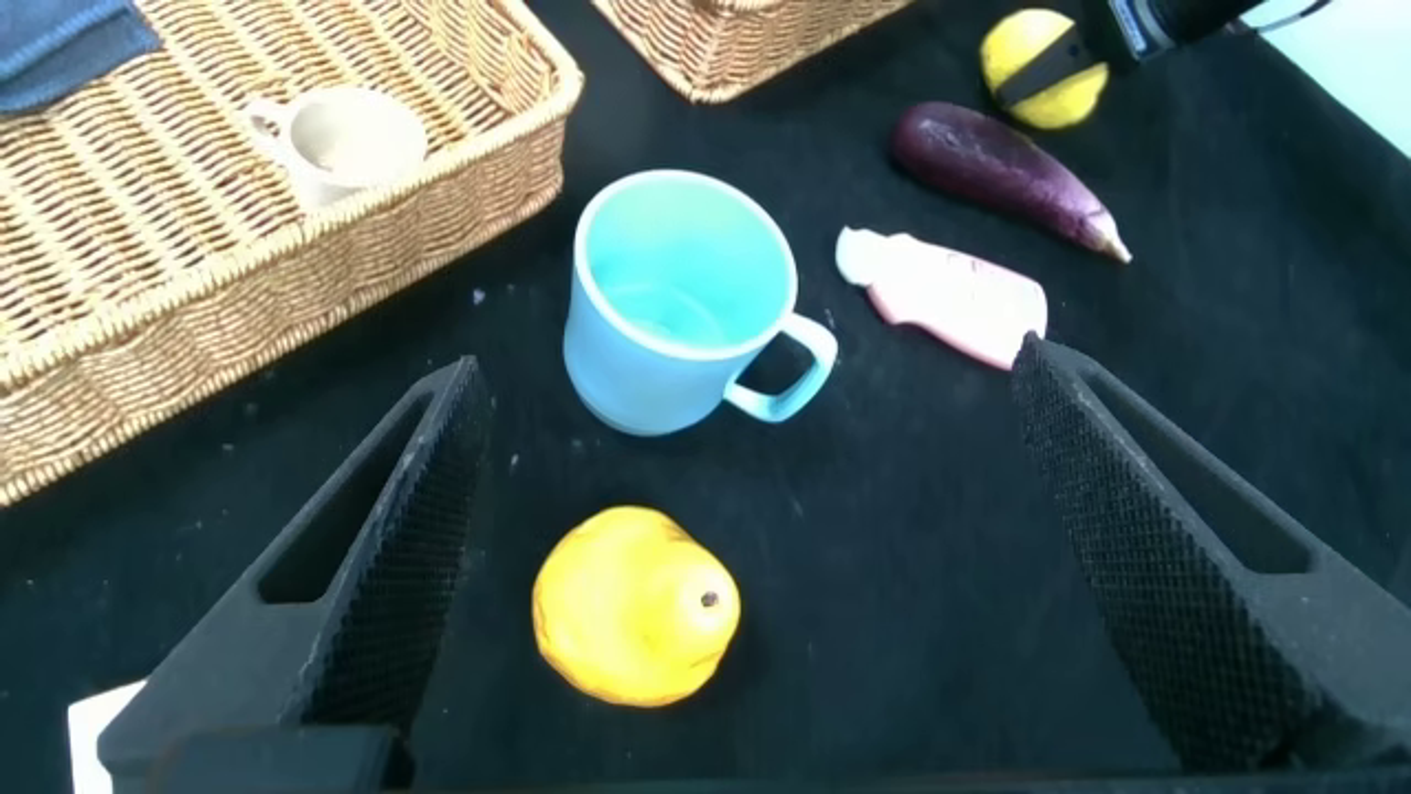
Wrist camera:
Would you say the yellow pear-like fruit near (633, 587) is wider than 2.9 centimetres?
(a) No
(b) Yes
Answer: (b)
Which way, up or down in the image, would the yellow pear-like fruit near (633, 587) have to slide to end up at the light blue mug?
(a) up
(b) down
Answer: (a)
